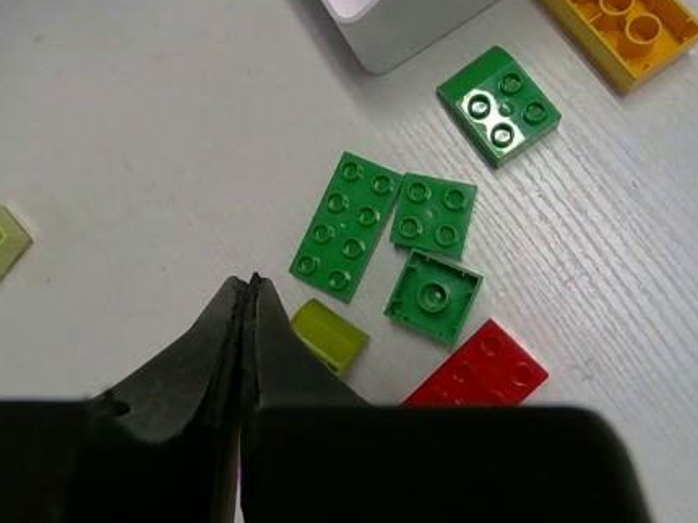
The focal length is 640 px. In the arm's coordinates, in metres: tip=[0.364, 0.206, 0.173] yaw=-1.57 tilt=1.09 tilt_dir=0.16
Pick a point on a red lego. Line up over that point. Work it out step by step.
Red lego: pixel (491, 371)
Spot straight below the gripper: (363, 315)
Offset right in the picture ~ 0.056 m
Offset up in the picture ~ -0.024 m
Picture right, in the arm's axes = (cos(yaw), sin(yaw)) = (cos(-1.57), sin(-1.57)) = (0.001, -1.000)
Picture up, in the arm's axes = (-sin(yaw), cos(yaw)) = (1.000, 0.001)
Move = offset right * picture right + offset up * picture up = 0.056 * (0.001, -1.000) + (-0.024) * (1.000, 0.001) = (-0.024, -0.056) m
New position = tip + move = (0.364, 0.206) + (-0.024, -0.056) = (0.340, 0.150) m
Length of the move = sqrt((-0.024)**2 + (-0.056)**2) = 0.061 m
Already lined up (within 0.02 m)? 0.061 >= 0.02, so no
